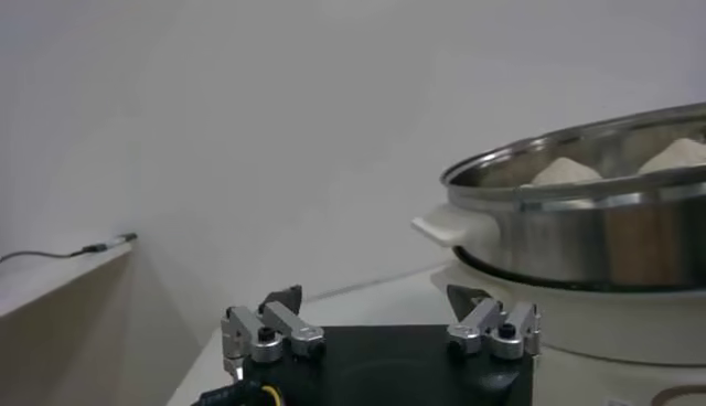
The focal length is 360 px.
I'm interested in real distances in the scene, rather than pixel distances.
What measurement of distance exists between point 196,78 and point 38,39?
0.25 metres

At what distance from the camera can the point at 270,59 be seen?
2.017 feet

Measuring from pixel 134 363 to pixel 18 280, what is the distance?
0.27 meters

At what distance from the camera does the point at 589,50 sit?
64.0cm

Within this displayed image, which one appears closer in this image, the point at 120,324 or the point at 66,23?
the point at 66,23

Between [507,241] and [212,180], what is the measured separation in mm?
541

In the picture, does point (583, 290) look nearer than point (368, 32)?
Yes

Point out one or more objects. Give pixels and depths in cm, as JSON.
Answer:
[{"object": "steamer", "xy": [584, 227], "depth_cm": 22.1}]

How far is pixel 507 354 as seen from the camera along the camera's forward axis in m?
0.14

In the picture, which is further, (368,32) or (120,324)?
(120,324)

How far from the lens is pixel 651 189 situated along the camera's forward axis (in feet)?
0.65

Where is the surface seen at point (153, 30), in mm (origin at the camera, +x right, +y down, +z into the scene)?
(-336, -291, 594)

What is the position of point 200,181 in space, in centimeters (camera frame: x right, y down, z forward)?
(-28.1, -4.5, 65.0)

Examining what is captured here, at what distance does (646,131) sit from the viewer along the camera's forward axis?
15.71 inches

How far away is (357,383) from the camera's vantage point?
134 millimetres

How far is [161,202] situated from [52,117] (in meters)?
0.22

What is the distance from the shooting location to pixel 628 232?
208mm

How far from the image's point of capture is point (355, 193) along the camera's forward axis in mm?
671
